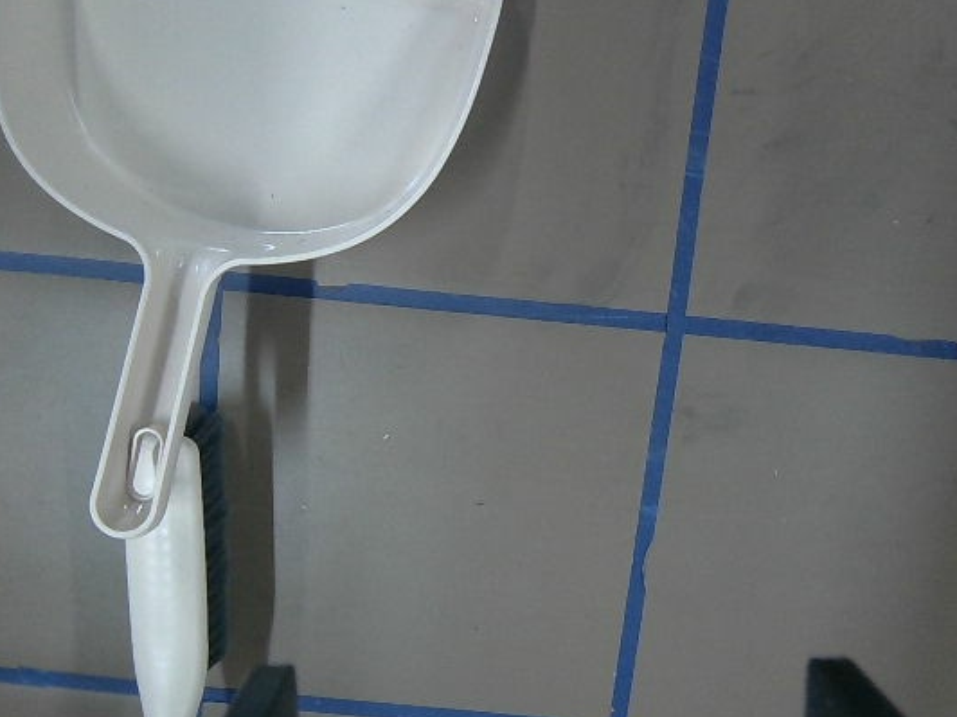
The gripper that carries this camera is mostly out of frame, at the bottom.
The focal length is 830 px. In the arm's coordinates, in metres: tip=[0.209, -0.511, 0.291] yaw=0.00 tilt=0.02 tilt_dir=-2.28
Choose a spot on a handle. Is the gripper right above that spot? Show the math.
Handle: pixel (157, 380)
Where the gripper would land: (520, 428)
Error right in the picture ~ -0.165 m
Error up in the picture ~ 0.037 m
Picture right, in the arm's axes = (cos(yaw), sin(yaw)) = (cos(0.00), sin(0.00)) = (1.000, 0.000)
Picture up, in the arm's axes = (-sin(yaw), cos(yaw)) = (0.000, 1.000)
Move = error right * picture right + error up * picture up = -0.165 * (1.000, 0.000) + 0.037 * (0.000, 1.000) = (-0.165, 0.037) m
New position = tip + move = (0.209, -0.511) + (-0.165, 0.037) = (0.044, -0.474) m
Length of the move = sqrt((-0.165)**2 + 0.037**2) = 0.169 m
Lined up (within 0.02 m)? 0.169 >= 0.02, so no
